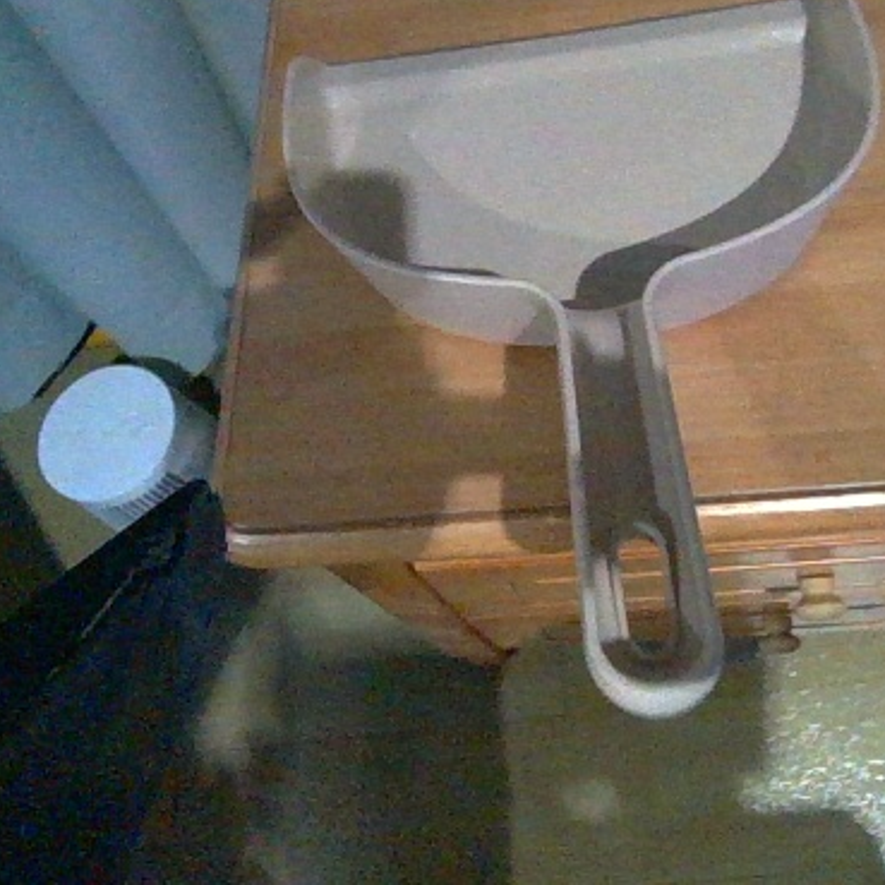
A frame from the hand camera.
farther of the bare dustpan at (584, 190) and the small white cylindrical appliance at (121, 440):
small white cylindrical appliance
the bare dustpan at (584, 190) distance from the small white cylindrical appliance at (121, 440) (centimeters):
49.0
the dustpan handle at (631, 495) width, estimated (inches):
1.2
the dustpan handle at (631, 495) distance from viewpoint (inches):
9.7
